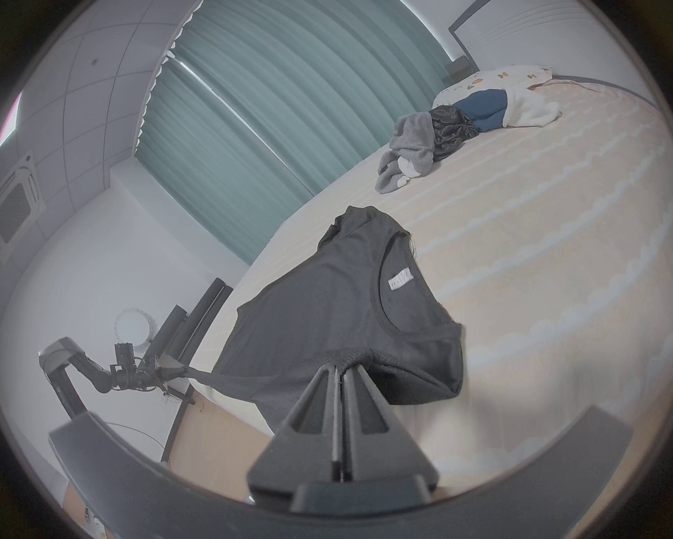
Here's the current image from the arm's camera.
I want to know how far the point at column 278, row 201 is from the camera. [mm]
Close to 1862 millimetres.
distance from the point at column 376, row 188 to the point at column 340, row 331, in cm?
Around 40.0 centimetres.
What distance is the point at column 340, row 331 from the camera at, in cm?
Around 23.3 centimetres.
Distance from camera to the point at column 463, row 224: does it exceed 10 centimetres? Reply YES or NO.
YES
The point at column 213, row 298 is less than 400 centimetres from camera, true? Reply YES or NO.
YES
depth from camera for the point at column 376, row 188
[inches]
The point at column 376, row 188 sits about 18.5 inches away.
